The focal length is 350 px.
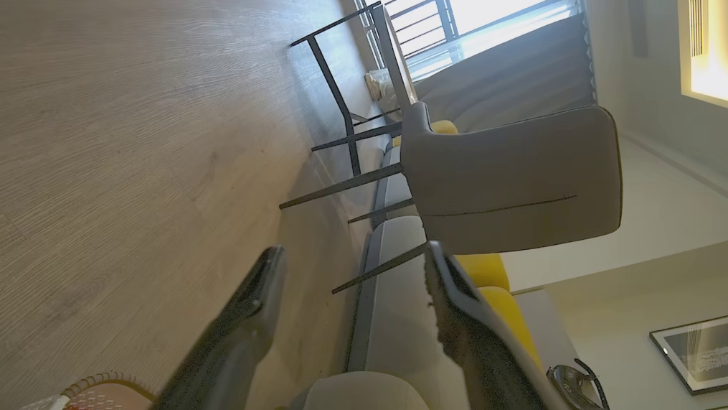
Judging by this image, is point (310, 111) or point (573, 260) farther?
point (573, 260)

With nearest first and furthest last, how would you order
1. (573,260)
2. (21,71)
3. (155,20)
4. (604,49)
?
(21,71) → (155,20) → (573,260) → (604,49)

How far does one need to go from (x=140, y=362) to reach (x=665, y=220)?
3141 millimetres

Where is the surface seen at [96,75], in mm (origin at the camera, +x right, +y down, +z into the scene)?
(-497, -242, 636)

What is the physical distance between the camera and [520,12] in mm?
3371

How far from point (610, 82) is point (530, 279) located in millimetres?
2211

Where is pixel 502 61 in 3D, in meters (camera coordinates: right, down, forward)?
(1.258, -1.311, 3.179)

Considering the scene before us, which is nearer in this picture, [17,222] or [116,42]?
[17,222]

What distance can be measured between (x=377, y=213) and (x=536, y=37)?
2.597 metres

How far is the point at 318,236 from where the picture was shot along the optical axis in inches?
51.39

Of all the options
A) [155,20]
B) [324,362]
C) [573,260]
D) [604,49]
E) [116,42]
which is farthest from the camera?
[604,49]

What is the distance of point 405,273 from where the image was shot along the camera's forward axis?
1.416 metres

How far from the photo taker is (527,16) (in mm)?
3352

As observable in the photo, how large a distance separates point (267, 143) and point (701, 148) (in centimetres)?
340.4

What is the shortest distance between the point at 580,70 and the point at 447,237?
3.069 m

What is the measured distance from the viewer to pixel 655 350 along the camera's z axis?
212.4cm

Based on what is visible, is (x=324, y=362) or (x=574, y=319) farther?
(x=574, y=319)

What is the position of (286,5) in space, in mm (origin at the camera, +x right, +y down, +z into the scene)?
(-405, -1042, 1818)

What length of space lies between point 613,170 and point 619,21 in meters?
3.100

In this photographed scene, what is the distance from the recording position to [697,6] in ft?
7.065

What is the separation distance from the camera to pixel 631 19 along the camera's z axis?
116.80 inches

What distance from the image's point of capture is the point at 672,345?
2106mm

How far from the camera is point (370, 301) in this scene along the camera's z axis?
1.348m
